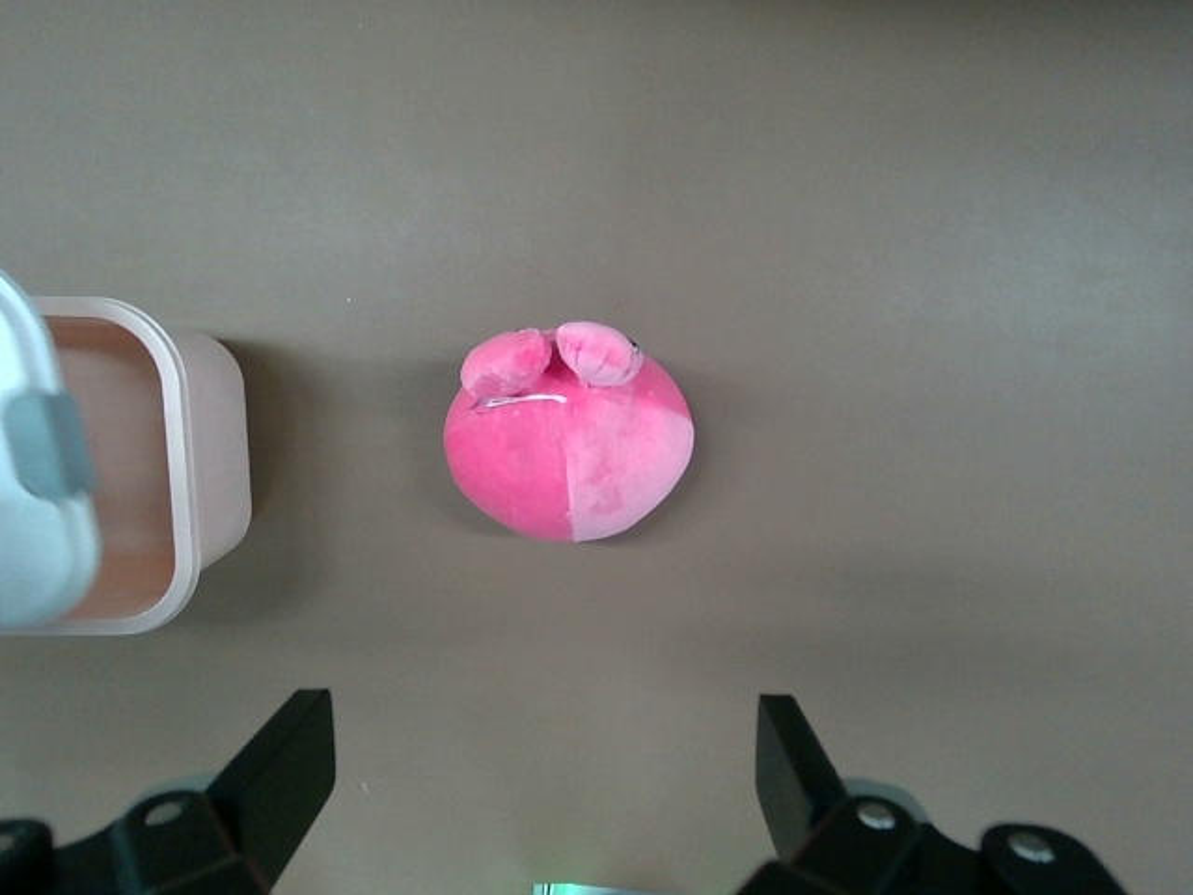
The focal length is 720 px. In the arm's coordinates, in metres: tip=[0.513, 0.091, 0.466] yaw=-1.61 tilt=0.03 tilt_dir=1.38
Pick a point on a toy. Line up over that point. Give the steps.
Toy: at (569, 433)
Where the gripper would land: (597, 482)
Offset right in the picture ≈ -0.017 m
Offset up in the picture ≈ 0.036 m
Picture right, in the arm's axes = (cos(yaw), sin(yaw)) = (cos(-1.61), sin(-1.61)) = (-0.039, -0.999)
Picture up, in the arm's axes = (-sin(yaw), cos(yaw)) = (0.999, -0.039)
Move = offset right * picture right + offset up * picture up = -0.017 * (-0.039, -0.999) + 0.036 * (0.999, -0.039) = (0.037, 0.016) m
Goal = tip + move = (0.513, 0.091) + (0.037, 0.016) = (0.550, 0.107) m
Length of the move = sqrt(0.037^2 + 0.016^2) = 0.040 m
Lined up before moving (within 0.02 m)? 0.040 >= 0.02, so no
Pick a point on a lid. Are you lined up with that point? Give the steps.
Lid: at (47, 517)
Where the gripper would land: (597, 482)
Offset right in the picture ≈ -0.316 m
Offset up in the picture ≈ -0.001 m
Picture right, in the arm's axes = (cos(yaw), sin(yaw)) = (cos(-1.61), sin(-1.61)) = (-0.039, -0.999)
Picture up, in the arm's axes = (-sin(yaw), cos(yaw)) = (0.999, -0.039)
Move = offset right * picture right + offset up * picture up = -0.316 * (-0.039, -0.999) + (-0.001) * (0.999, -0.039) = (0.011, 0.316) m
Goal = tip + move = (0.513, 0.091) + (0.011, 0.316) = (0.524, 0.407) m
Length of the move = sqrt(0.011^2 + 0.316^2) = 0.316 m
Lined up (within 0.02 m)? 0.316 >= 0.02, so no
